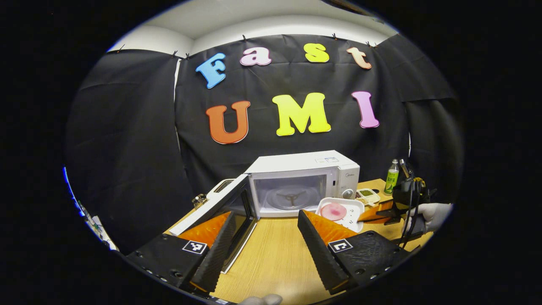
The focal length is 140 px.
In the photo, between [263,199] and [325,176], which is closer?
[325,176]

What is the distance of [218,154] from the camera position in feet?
2.709

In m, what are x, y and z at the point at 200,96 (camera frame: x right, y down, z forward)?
(-0.490, -0.441, 0.777)

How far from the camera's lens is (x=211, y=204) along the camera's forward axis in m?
0.260

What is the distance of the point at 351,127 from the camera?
2.386 feet

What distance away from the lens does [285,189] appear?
638 mm

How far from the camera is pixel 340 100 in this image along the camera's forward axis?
73.4 cm

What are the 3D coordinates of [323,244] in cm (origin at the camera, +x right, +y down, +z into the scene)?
(3.8, 7.4, 7.1)

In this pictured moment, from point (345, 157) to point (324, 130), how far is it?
1.168 ft

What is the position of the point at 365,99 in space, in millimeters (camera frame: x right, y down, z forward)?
(629, -405, 680)

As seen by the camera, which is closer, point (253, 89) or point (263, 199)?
point (263, 199)

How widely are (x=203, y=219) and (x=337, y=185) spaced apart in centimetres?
40.7

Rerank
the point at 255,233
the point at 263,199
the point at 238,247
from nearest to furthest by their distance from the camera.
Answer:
1. the point at 238,247
2. the point at 255,233
3. the point at 263,199

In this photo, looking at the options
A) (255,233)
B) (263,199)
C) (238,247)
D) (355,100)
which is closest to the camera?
(238,247)

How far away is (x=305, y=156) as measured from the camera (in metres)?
0.583

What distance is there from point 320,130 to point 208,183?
0.862 meters

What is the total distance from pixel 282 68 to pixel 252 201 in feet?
2.930

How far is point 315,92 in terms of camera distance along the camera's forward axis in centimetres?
75.2

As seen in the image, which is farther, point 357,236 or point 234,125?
point 234,125

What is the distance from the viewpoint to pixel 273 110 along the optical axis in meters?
0.792

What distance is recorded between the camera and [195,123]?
0.797m

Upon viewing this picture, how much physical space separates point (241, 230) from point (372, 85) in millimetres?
1212

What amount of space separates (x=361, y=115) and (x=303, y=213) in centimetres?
86.5
